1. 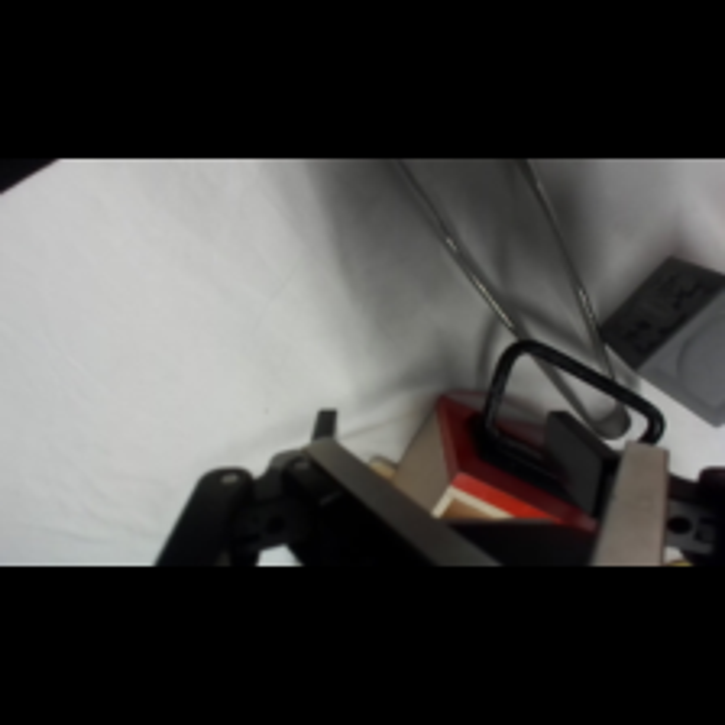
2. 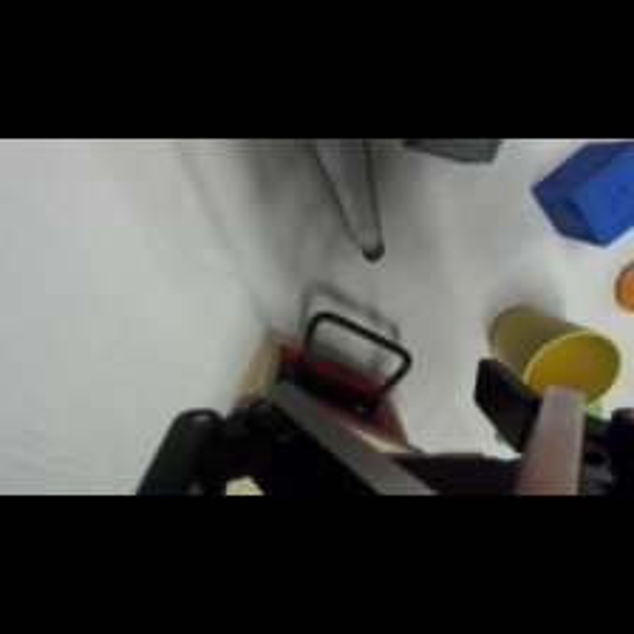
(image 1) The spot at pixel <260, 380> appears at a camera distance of 28.7 cm.
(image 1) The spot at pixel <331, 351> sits 27.0 cm from the camera.
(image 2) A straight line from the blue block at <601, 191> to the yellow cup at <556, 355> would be 16.8 cm long.
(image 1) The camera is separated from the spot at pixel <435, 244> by 23.2 cm.
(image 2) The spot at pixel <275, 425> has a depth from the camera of 9.8 cm.
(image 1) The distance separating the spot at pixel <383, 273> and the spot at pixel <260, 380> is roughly 11.9 cm.
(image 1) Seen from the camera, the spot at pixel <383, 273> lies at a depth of 24.3 cm.
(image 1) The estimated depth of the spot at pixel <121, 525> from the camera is 37.2 cm.
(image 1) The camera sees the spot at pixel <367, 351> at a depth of 26.6 cm.
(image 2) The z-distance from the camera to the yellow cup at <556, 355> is 36.1 cm.
